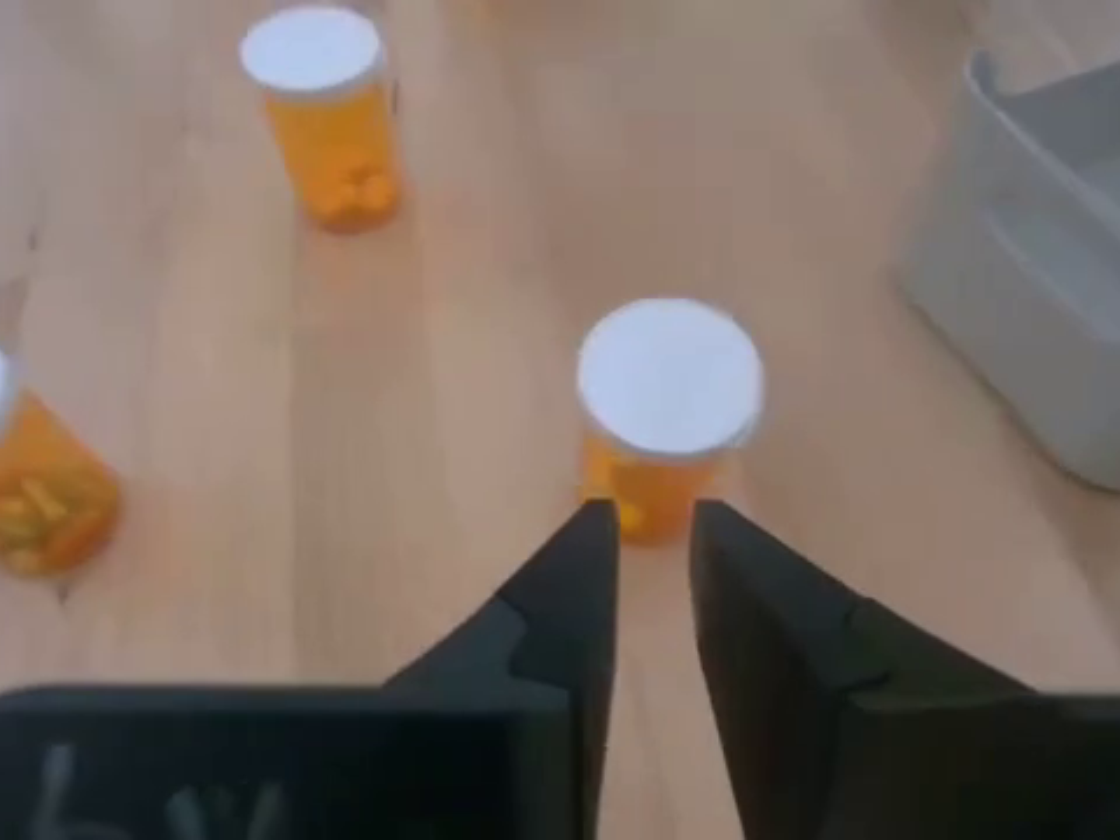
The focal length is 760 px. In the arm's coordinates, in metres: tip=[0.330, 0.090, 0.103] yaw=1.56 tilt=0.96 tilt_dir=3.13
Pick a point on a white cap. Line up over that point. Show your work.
White cap: at (668, 358)
Going straight down, the gripper lands at: (614, 725)
Offset right in the picture ≈ 0.012 m
Offset up in the picture ≈ 0.074 m
Picture right, in the arm's axes = (cos(yaw), sin(yaw)) = (cos(1.56), sin(1.56)) = (0.011, 1.000)
Picture up, in the arm's axes = (-sin(yaw), cos(yaw)) = (-1.000, 0.011)
Move = offset right × picture right + offset up × picture up = 0.012 × (0.011, 1.000) + 0.074 × (-1.000, 0.011) = (-0.074, 0.013) m
New position = tip + move = (0.330, 0.090) + (-0.074, 0.013) = (0.256, 0.103) m
Distance to move = √((-0.074)² + 0.013²) = 0.075 m
Lined up already (within 0.02 m)? 0.075 ≥ 0.02, so no
